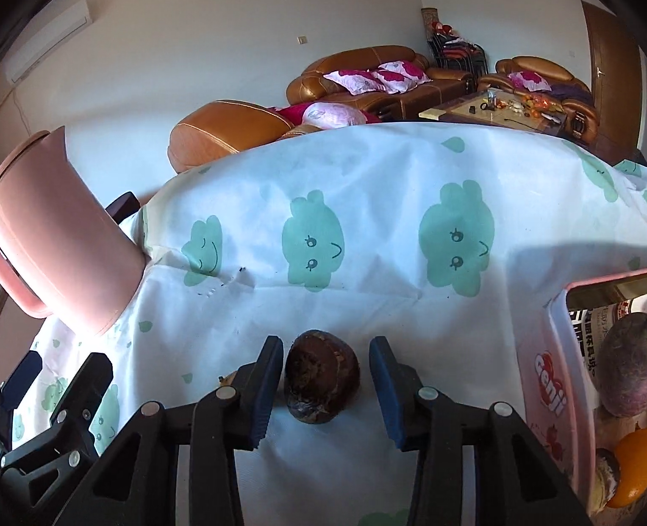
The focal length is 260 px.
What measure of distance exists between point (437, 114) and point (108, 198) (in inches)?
96.68

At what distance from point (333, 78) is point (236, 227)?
7.588ft

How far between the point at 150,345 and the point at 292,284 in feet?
0.387

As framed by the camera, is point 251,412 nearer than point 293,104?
Yes

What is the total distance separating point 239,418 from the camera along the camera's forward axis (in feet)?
0.213

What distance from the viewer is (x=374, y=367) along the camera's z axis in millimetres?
102

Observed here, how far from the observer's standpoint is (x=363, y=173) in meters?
0.151

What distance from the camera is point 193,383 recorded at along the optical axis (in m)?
0.135

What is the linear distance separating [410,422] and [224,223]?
18.2 centimetres

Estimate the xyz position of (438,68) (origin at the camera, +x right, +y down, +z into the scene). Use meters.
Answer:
(1.441, -2.493, 2.379)

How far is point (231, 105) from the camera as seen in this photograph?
0.951m

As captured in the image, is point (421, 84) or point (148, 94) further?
point (421, 84)

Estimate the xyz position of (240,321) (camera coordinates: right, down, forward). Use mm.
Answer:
(-53, 38, 159)

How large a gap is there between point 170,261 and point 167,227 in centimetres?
3.3

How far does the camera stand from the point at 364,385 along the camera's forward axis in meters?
0.113

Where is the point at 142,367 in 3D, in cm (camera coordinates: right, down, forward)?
(-13.0, 7.2, 14.2)

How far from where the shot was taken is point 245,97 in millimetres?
1901

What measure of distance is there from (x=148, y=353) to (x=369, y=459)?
0.161 m

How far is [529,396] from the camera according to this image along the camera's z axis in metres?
0.079

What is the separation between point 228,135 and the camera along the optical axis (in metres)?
0.887

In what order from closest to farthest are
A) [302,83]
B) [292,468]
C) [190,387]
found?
[292,468]
[190,387]
[302,83]

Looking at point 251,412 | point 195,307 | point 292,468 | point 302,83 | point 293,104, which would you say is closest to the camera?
point 251,412

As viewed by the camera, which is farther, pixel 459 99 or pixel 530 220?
pixel 459 99
